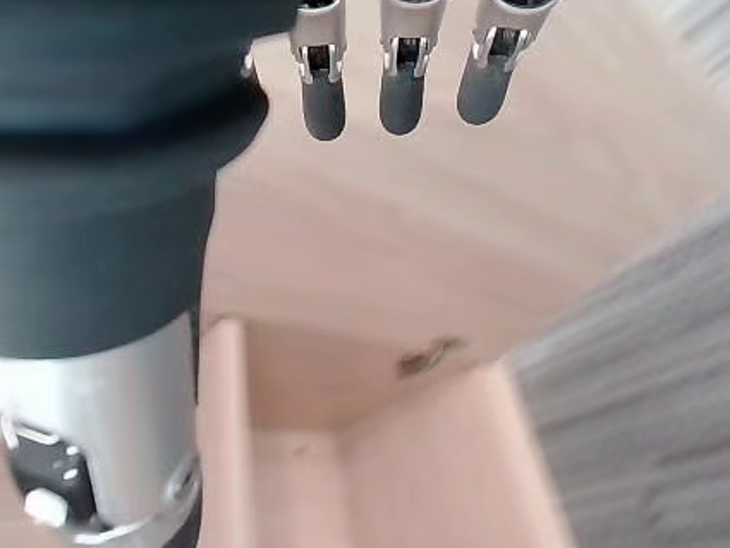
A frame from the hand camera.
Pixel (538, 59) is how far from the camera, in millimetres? around 380 mm
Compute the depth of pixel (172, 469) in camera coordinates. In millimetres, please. around 84 mm
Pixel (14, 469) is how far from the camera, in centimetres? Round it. around 8 cm
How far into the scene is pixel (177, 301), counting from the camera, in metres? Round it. around 0.07 m
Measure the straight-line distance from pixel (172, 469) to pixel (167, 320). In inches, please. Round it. around 1 in
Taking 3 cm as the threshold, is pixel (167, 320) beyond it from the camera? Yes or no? yes
